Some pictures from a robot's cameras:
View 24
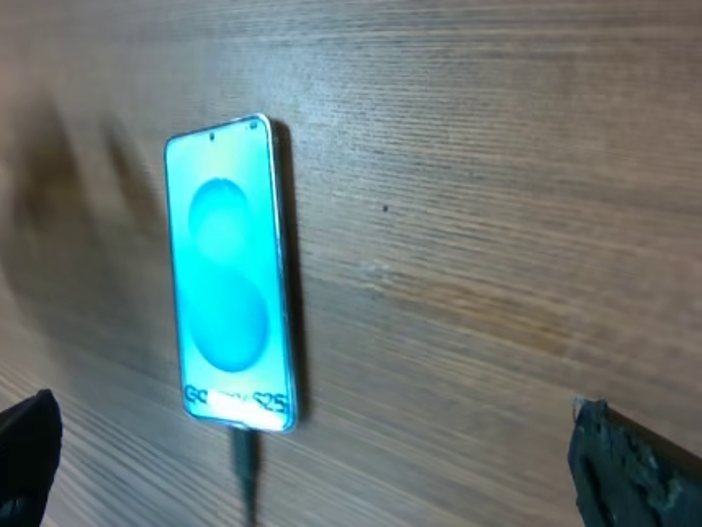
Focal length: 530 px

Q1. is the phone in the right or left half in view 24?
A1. left

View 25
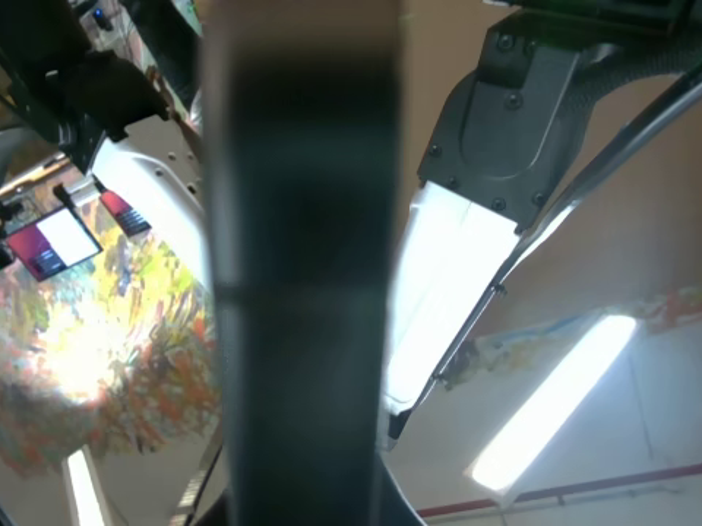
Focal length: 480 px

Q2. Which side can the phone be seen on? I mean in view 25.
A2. left

